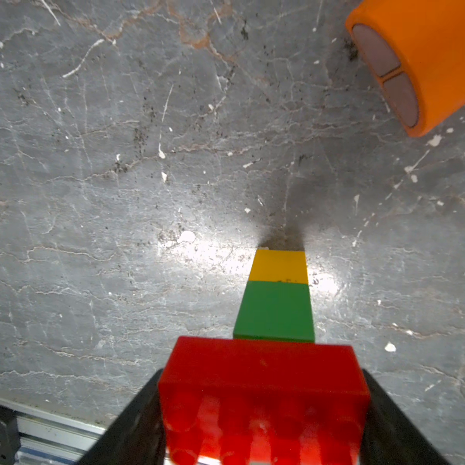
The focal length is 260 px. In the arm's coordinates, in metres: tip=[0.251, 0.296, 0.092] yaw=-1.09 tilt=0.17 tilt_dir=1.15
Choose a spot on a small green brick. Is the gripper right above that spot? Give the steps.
Small green brick: at (274, 317)
Spot straight below the gripper: (266, 381)
Offset right in the image: about 0.002 m
Offset up in the image: about 0.012 m
Image right, in the arm's axes = (cos(yaw), sin(yaw)) = (cos(-1.09), sin(-1.09)) = (0.462, -0.887)
Image up, in the arm's axes = (-sin(yaw), cos(yaw)) = (0.887, 0.462)
Move = offset right * image right + offset up * image up = 0.002 * (0.462, -0.887) + 0.012 * (0.887, 0.462) = (0.012, 0.004) m
Target = tip + move = (0.251, 0.296) + (0.012, 0.004) = (0.263, 0.300) m
Length of the move = sqrt(0.012^2 + 0.004^2) = 0.013 m
Lined up (within 0.02 m)? 0.013 < 0.02, so yes
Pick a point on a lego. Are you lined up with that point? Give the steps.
Lego: at (259, 401)
Spot straight below the gripper: (266, 381)
Offset right in the image: about 0.000 m
Offset up in the image: about 0.009 m (measured in the arm's xy plane; from this camera angle, the point appears below the landing spot)
Image right, in the arm's axes = (cos(yaw), sin(yaw)) = (cos(-1.09), sin(-1.09)) = (0.462, -0.887)
Image up, in the arm's axes = (-sin(yaw), cos(yaw)) = (0.887, 0.462)
Move = offset right * image right + offset up * image up = 0.000 * (0.462, -0.887) + 0.009 * (0.887, 0.462) = (0.008, 0.004) m
Target = tip + move = (0.251, 0.296) + (0.008, 0.004) = (0.259, 0.300) m
Length of the move = sqrt(0.008^2 + 0.004^2) = 0.009 m
Lined up (within 0.02 m)? 0.009 < 0.02, so yes
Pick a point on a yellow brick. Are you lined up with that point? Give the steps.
Yellow brick: at (276, 265)
Spot straight below the gripper: (266, 381)
Offset right in the image: about 0.000 m
Offset up in the image: about 0.015 m
Image right, in the arm's axes = (cos(yaw), sin(yaw)) = (cos(-1.09), sin(-1.09)) = (0.462, -0.887)
Image up, in the arm's axes = (-sin(yaw), cos(yaw)) = (0.887, 0.462)
Move = offset right * image right + offset up * image up = 0.000 * (0.462, -0.887) + 0.015 * (0.887, 0.462) = (0.013, 0.007) m
Target = tip + move = (0.251, 0.296) + (0.013, 0.007) = (0.264, 0.303) m
Length of the move = sqrt(0.013^2 + 0.007^2) = 0.015 m
Lined up (within 0.02 m)? 0.015 < 0.02, so yes
